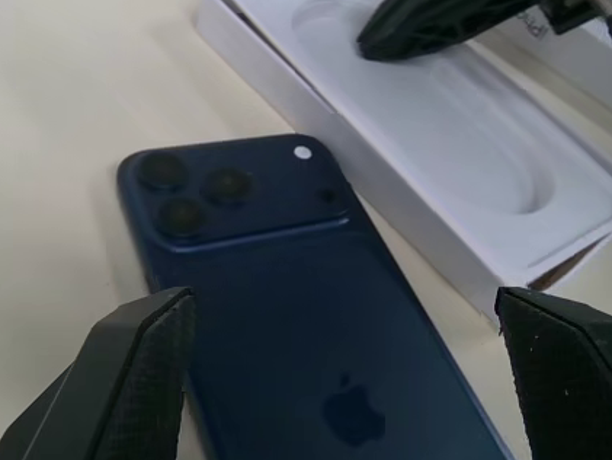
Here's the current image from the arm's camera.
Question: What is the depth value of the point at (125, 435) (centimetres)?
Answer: roughly 6.6 centimeters

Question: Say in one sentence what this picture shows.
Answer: A dark blue smartphone lies face down on a pale surface beside an open white box, with black gripper parts in view.

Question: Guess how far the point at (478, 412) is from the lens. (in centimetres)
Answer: roughly 15.6 centimeters

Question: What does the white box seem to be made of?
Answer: Cardboard or stiff paper

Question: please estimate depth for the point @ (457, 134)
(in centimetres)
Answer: roughly 22.6 centimeters

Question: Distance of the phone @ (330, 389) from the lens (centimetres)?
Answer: roughly 14.9 centimeters

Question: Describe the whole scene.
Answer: A dark blue phone with a raised camera area and an apple logo rests back side up on a light cream surface. To its right is a white open box with a rounded recess inside, and a black gripper-like part reaches over it from the top. Two dark gripper fingers show at the lower left and lower right edges.

